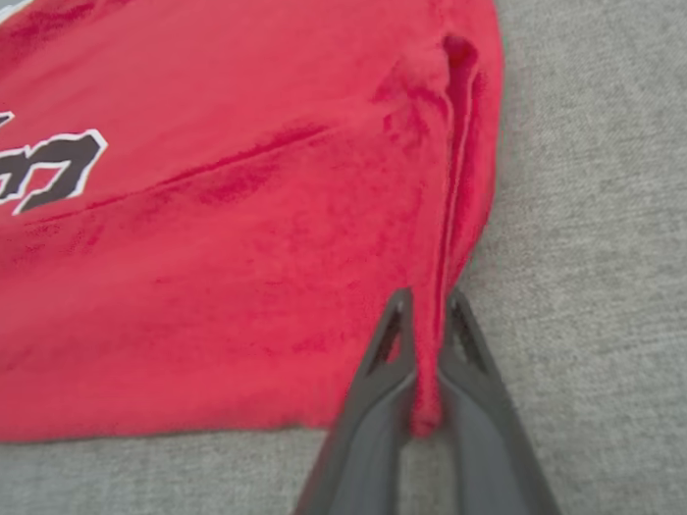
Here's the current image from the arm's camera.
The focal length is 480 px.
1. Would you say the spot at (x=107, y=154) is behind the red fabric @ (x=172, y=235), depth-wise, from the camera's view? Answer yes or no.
Yes
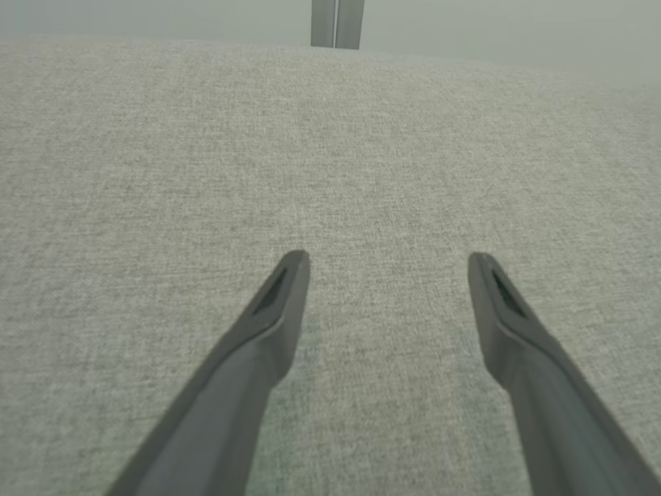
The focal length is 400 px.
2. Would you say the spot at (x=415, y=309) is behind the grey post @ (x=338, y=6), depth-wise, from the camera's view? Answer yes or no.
No
